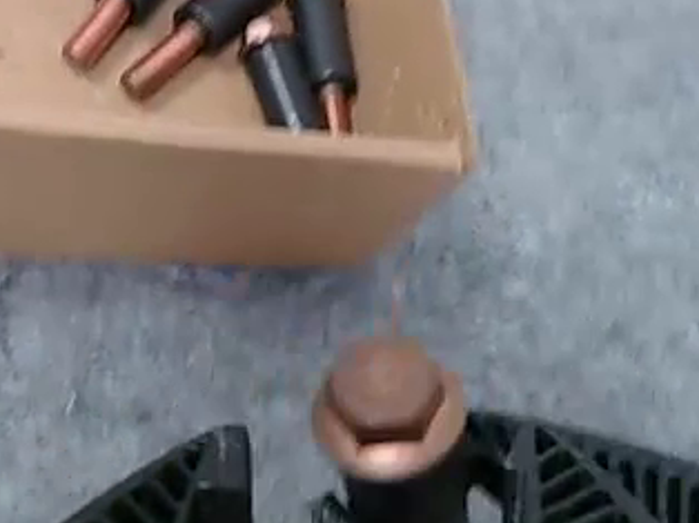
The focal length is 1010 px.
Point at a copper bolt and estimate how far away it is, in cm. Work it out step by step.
Location: (183, 43)
Edge pixels: (127, 94), (201, 26)
Size in the image = √((201 − 127)² + (94 − 26)²) = 100 px
Physical size ≈ 3.2 cm
Distance from the camera = focal length × physical size ÷ size in the image = 1010 × 3.2 ÷ 100 = 32.3 cm
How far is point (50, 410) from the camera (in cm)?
26.5
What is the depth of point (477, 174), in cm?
34.9
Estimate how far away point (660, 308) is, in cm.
34.4
